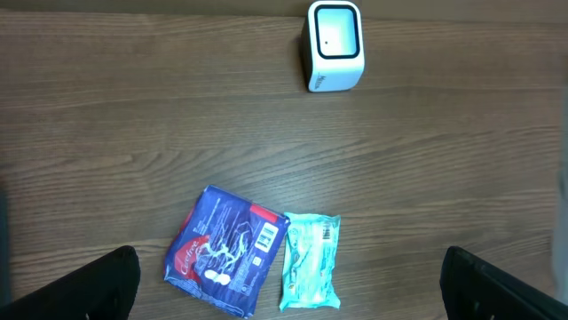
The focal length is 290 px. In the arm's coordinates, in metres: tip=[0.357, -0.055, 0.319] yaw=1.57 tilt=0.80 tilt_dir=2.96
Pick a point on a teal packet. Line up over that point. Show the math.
Teal packet: at (312, 236)
Going straight down, the gripper lands at: (241, 259)
Error right in the picture ≈ 0.097 m
Error up in the picture ≈ 0.031 m
Picture right, in the arm's axes = (cos(yaw), sin(yaw)) = (cos(1.57), sin(1.57)) = (0.001, 1.000)
Picture up, in the arm's axes = (-sin(yaw), cos(yaw)) = (-1.000, 0.001)
Move = error right × picture right + error up × picture up = 0.097 × (0.001, 1.000) + 0.031 × (-1.000, 0.001) = (-0.031, 0.097) m
Target = tip + move = (0.357, -0.055) + (-0.031, 0.097) = (0.326, 0.042) m
Length of the move = √((-0.031)² + 0.097²) = 0.102 m
Lined up before the move (within 0.02 m)? 0.102 ≥ 0.02, so no
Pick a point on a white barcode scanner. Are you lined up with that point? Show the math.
White barcode scanner: at (332, 32)
Going straight down, the gripper lands at: (241, 259)
Error right in the picture ≈ 0.118 m
Error up in the picture ≈ 0.337 m
Picture right, in the arm's axes = (cos(yaw), sin(yaw)) = (cos(1.57), sin(1.57)) = (0.001, 1.000)
Picture up, in the arm's axes = (-sin(yaw), cos(yaw)) = (-1.000, 0.001)
Move = error right × picture right + error up × picture up = 0.118 × (0.001, 1.000) + 0.337 × (-1.000, 0.001) = (-0.337, 0.118) m
Target = tip + move = (0.357, -0.055) + (-0.337, 0.118) = (0.020, 0.063) m
Length of the move = √((-0.337)² + 0.118²) = 0.357 m
Lined up (within 0.02 m)? 0.357 ≥ 0.02, so no
